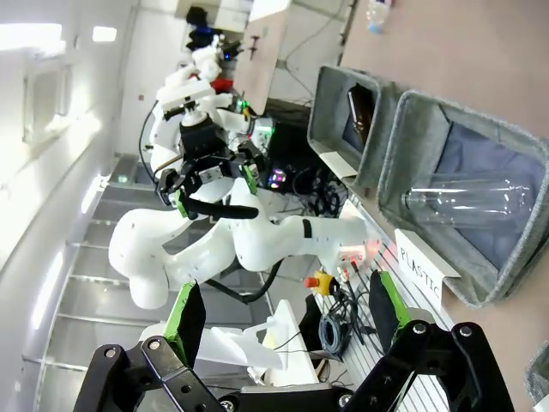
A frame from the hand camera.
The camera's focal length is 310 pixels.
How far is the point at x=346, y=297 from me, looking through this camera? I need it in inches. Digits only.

37.3

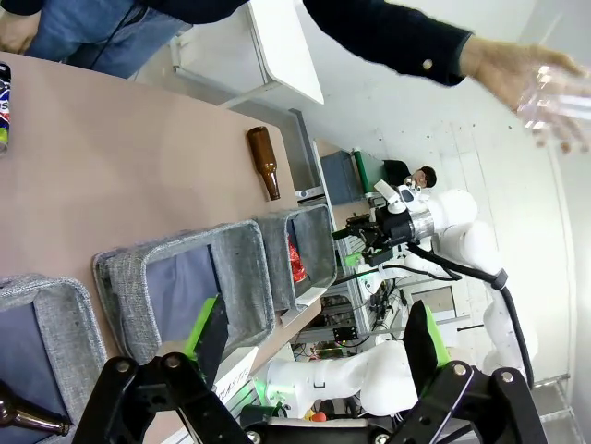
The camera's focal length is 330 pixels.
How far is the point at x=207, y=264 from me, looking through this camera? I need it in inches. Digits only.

24.4

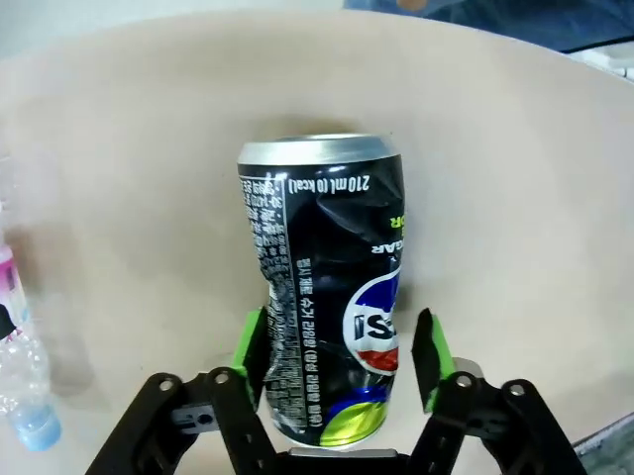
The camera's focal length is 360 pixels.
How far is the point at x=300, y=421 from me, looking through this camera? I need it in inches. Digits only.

4.8

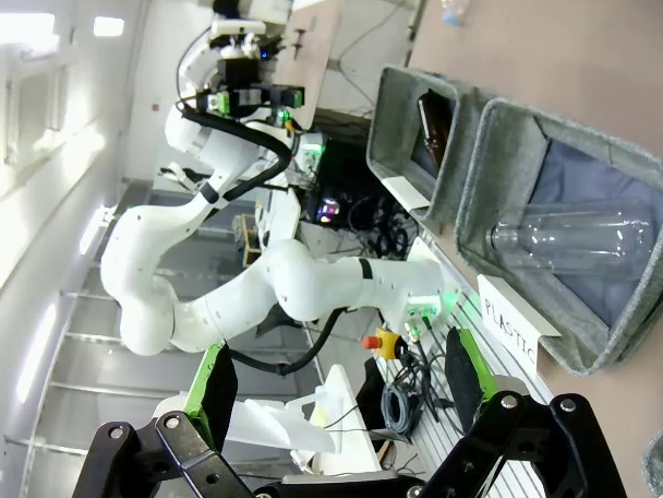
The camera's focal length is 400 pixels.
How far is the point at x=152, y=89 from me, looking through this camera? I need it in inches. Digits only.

187.0

